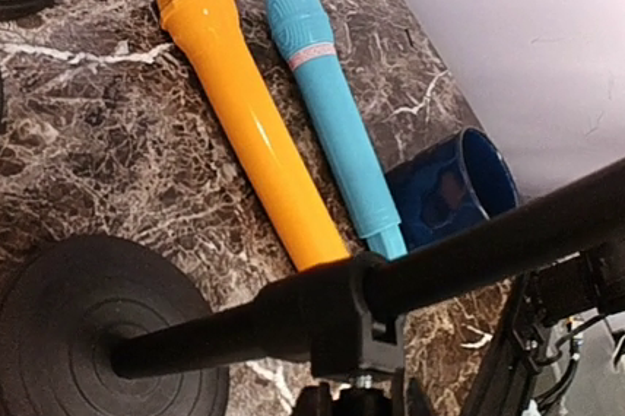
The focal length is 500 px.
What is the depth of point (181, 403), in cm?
18.2
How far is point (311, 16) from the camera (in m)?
0.358
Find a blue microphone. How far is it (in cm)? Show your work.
Pixel: (298, 21)
Edges: (315, 129), (358, 111)
Span in the image = √((358 − 315)² + (129 − 111)²) = 47 px
Real span ≈ 3.3 cm
Distance from the camera = focal length × real span ÷ span in the image = 500 × 3.3 ÷ 47 = 35.1 cm
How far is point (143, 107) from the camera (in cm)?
26.1
